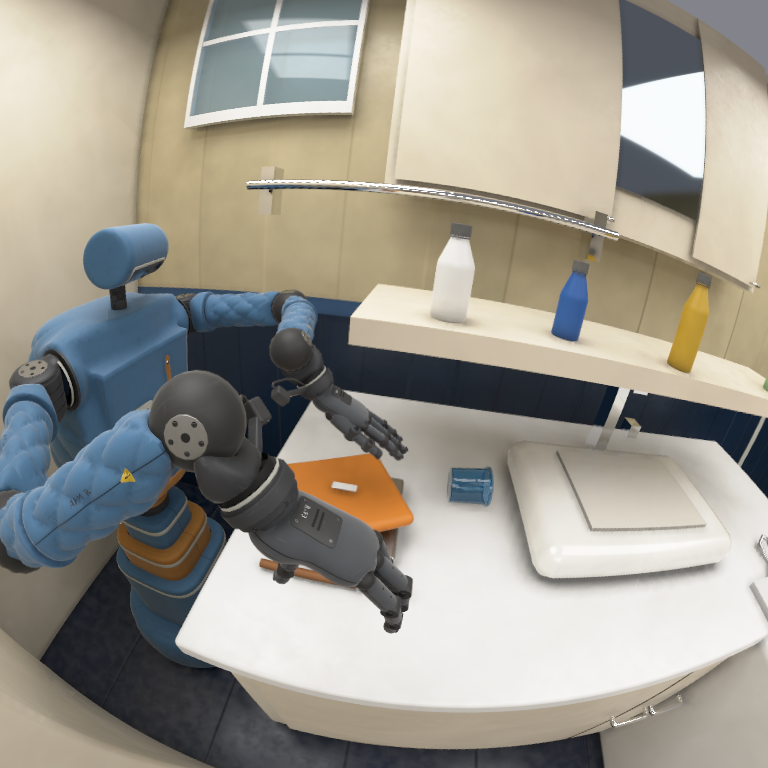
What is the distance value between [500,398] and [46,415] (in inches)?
55.06

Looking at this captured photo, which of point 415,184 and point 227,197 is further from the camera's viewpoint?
point 227,197

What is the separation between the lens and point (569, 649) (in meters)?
0.439

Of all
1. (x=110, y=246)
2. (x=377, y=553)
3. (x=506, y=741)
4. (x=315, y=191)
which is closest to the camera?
(x=377, y=553)

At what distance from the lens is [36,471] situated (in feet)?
0.907

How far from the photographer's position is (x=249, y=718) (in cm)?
78.2

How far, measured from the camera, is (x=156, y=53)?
84.1cm

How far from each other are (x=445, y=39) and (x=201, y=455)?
3.917 ft

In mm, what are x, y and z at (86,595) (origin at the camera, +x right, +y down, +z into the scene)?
(-1347, 958, 1000)

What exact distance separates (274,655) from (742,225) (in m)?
1.825

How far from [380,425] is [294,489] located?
1.277 feet

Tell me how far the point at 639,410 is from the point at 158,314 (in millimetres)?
1793

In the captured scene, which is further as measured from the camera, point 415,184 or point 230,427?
point 415,184

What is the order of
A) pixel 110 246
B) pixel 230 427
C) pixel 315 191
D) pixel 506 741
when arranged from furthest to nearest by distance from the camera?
1. pixel 315 191
2. pixel 506 741
3. pixel 110 246
4. pixel 230 427

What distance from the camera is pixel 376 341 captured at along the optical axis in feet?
1.999

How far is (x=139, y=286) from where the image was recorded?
133.1 cm

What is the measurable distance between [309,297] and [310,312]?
611 millimetres

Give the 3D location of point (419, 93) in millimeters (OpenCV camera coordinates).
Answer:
(101, -829, 774)

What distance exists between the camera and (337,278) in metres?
1.241

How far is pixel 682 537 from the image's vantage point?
0.554 metres

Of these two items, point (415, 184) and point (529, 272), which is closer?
point (415, 184)

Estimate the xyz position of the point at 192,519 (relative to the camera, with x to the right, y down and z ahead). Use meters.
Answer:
(-0.599, 0.424, 0.946)

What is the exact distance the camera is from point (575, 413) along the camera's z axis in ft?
4.438
